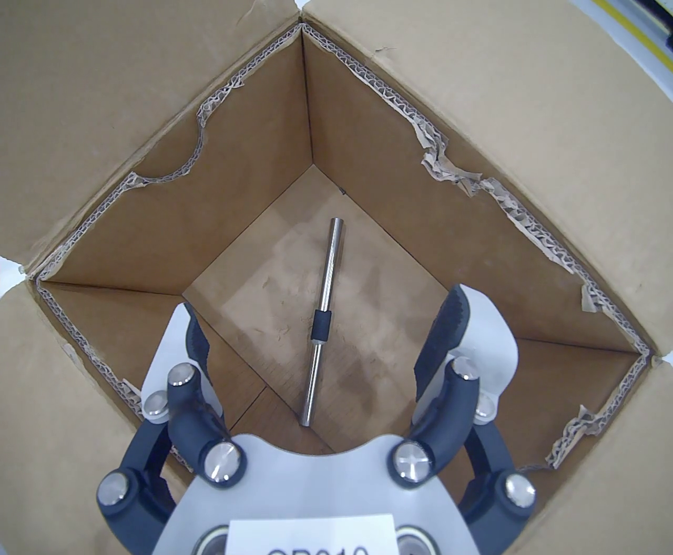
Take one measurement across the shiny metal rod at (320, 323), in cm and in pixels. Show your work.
Real size: about 22.9 cm
Edges: (306, 426), (336, 218)
Apparent size = sqrt((336 - 306)^2 + (426 - 218)^2) = 210 px
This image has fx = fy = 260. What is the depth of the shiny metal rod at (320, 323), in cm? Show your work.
Distance from the camera = focal length * real size / apparent size = 260 * 22.9 / 210 = 28.4 cm
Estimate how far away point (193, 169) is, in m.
0.18
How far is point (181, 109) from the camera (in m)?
0.15
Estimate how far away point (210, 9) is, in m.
0.13
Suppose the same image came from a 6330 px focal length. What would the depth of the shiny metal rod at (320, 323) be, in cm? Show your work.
Distance from the camera = focal length * real size / apparent size = 6330 * 22.9 / 210 = 690.3 cm
